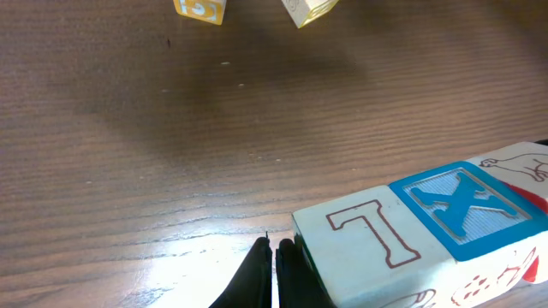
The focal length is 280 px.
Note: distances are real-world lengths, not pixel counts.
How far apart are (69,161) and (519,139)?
35.2cm

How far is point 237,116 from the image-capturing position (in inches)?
7.51

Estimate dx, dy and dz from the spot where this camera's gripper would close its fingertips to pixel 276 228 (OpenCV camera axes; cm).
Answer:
(0.2, 1.9, 10.3)

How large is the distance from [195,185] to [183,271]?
2.30 inches

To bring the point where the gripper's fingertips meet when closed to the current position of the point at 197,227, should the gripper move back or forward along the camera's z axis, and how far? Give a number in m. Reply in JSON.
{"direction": "forward", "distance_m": 0.091}

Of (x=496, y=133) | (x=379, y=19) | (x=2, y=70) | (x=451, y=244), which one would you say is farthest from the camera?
(x=496, y=133)

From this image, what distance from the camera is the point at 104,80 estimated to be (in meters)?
0.172

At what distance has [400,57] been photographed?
0.217 meters

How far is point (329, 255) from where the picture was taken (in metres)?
0.067

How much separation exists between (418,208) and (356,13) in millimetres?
181

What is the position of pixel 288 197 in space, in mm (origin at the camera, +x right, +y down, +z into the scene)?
(9, 31, 200)

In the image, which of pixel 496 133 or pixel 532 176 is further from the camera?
pixel 496 133

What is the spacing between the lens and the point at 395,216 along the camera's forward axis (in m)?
0.074

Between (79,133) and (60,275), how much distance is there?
0.088 m

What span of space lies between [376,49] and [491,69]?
0.112m

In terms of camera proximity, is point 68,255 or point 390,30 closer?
point 68,255

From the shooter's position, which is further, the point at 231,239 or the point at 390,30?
the point at 390,30

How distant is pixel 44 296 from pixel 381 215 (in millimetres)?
205

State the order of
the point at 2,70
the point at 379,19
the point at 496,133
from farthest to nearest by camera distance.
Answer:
1. the point at 496,133
2. the point at 379,19
3. the point at 2,70

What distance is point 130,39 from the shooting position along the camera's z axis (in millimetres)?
175

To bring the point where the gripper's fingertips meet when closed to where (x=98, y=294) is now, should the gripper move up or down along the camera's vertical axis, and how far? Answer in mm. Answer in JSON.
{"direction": "down", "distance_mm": 55}

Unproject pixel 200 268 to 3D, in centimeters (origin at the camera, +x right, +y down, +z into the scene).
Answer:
(-5.1, 7.7, 18.7)

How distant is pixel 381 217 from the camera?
74 mm

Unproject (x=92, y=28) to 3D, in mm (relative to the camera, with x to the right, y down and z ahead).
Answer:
(-114, -78, 170)

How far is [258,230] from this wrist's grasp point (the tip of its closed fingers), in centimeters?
10.3

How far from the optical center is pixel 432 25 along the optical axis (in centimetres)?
22.3

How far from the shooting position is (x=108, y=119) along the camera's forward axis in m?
0.173
